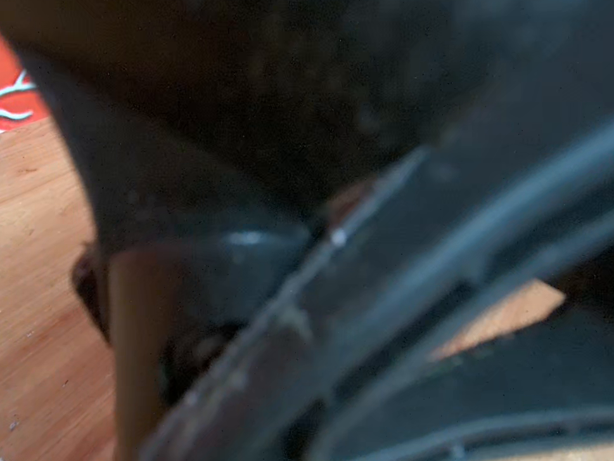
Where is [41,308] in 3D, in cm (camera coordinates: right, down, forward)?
(-16.4, 4.5, 23.3)

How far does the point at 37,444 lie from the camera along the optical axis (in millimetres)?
171

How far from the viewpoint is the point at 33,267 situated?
10.22 inches

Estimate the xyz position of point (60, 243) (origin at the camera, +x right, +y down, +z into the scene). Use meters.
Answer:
(-0.181, 0.008, 0.283)

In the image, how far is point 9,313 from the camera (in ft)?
0.738

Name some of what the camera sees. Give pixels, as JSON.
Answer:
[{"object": "thin pole", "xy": [131, 361]}]

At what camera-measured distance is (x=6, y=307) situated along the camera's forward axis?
0.747 feet

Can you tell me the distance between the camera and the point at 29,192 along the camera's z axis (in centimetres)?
32.6

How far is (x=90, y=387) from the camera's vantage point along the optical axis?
7.89 inches

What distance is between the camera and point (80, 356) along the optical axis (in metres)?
0.213

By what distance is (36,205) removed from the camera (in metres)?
0.315
